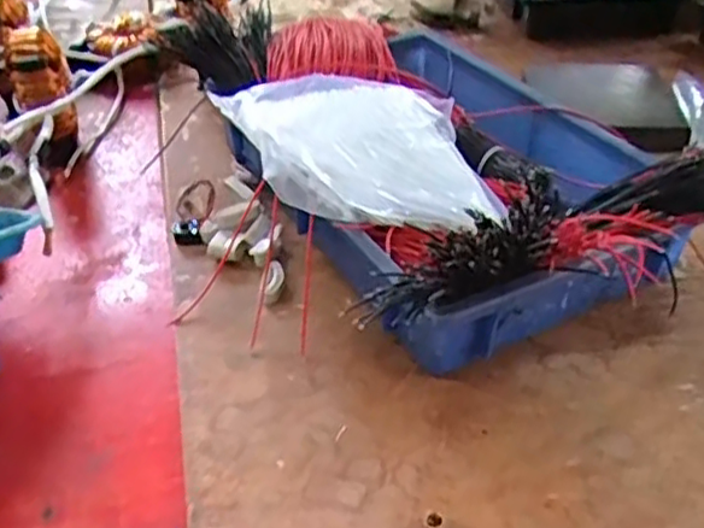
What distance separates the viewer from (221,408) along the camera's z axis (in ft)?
1.766

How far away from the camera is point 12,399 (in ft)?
1.889

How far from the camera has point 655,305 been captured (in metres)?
0.615

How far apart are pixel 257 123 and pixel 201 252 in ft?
0.433

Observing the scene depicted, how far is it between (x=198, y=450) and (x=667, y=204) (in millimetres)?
386

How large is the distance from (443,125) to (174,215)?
275 millimetres

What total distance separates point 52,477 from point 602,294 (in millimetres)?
434

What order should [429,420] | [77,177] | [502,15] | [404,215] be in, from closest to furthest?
[429,420]
[404,215]
[77,177]
[502,15]

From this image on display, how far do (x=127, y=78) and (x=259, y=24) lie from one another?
0.255 meters

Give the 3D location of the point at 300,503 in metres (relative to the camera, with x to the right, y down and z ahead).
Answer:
(-0.033, 0.153, 0.475)

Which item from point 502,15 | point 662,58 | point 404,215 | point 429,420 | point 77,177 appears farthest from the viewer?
point 502,15

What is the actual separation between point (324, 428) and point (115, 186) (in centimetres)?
41.3

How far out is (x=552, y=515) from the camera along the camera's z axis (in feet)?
1.531

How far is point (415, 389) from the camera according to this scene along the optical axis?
0.550m

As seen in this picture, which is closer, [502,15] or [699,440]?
[699,440]

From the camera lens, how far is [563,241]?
19.17 inches

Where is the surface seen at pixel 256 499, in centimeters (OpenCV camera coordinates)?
(-6.2, 15.1, 47.8)

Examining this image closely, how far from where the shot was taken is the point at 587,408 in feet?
1.768

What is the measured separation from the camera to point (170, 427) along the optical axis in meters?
0.539

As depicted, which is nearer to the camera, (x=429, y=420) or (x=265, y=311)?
(x=429, y=420)

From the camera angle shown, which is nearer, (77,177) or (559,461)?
(559,461)

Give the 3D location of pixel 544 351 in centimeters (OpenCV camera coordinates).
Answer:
(15.1, 6.9, 58.4)

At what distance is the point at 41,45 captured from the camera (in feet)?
2.548
